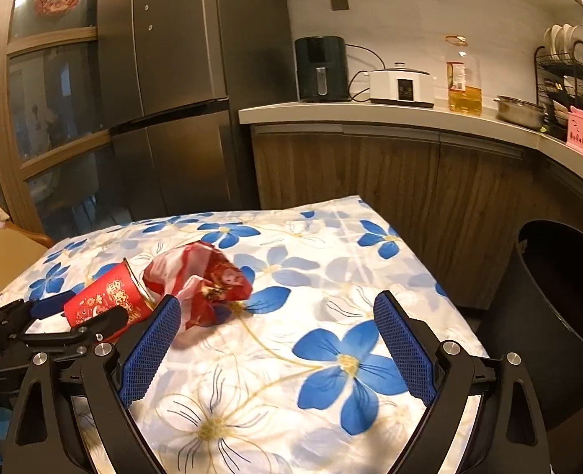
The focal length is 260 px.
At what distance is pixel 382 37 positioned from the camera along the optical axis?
34.37 inches

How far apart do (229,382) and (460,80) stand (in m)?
1.140

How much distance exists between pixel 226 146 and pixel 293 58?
2.400ft

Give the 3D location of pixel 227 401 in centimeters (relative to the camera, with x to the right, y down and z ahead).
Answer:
(-4.4, 11.8, 15.1)

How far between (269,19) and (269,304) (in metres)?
1.154

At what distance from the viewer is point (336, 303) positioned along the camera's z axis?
24.1 cm

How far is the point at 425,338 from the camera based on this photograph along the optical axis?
78mm

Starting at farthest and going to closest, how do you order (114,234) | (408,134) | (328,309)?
1. (408,134)
2. (114,234)
3. (328,309)

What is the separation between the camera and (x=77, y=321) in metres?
0.157

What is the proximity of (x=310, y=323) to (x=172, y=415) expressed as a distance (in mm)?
141

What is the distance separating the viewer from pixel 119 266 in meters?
0.196

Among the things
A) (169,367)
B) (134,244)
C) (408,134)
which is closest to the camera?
(169,367)

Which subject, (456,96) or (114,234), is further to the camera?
(456,96)

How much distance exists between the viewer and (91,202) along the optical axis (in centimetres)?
100.6

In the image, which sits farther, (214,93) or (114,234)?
(214,93)

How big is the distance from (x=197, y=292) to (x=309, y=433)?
13.4 cm

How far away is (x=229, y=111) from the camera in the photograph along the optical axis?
0.730 m

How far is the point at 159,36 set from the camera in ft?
1.881

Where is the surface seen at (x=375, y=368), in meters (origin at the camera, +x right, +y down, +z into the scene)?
(0.067, 0.103, 0.173)

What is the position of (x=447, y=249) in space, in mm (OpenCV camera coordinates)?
(533, 47, 753)

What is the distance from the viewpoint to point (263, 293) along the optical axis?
0.250m

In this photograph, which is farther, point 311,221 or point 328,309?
point 311,221

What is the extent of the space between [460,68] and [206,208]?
1.148 m
